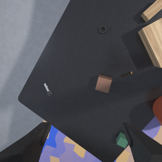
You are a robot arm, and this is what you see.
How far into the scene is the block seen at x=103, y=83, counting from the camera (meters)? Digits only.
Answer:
0.410
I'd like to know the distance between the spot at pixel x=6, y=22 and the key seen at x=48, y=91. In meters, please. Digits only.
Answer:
1.343
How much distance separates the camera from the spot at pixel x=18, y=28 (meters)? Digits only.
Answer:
1.476
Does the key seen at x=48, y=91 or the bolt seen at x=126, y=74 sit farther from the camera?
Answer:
key
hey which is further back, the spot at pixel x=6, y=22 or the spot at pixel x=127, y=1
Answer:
spot at pixel x=6, y=22
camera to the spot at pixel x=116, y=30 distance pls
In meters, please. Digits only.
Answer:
0.414
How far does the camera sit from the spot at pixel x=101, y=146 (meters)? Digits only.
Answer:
0.491
